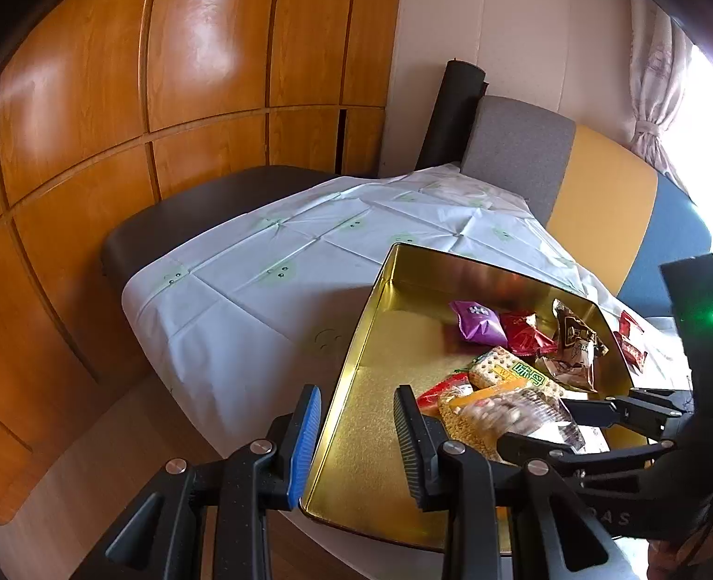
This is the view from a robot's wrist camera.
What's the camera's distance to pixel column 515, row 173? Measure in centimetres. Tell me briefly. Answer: Depth: 85.1 centimeters.
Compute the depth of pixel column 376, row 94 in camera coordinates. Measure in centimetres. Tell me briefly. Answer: Close to 113.5 centimeters.
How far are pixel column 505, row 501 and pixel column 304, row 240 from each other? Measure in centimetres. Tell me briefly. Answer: ~39.1 centimeters
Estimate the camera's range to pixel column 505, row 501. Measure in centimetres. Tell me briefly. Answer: Approximately 5.7 centimeters.
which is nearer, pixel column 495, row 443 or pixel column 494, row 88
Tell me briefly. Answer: Closer: pixel column 495, row 443
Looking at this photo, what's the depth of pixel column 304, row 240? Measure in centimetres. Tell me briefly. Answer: The depth is 40.6 centimeters.
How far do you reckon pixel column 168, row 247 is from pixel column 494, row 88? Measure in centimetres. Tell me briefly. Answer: About 132.6 centimeters.
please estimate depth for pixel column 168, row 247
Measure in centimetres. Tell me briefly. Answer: Approximately 38.2 centimeters.
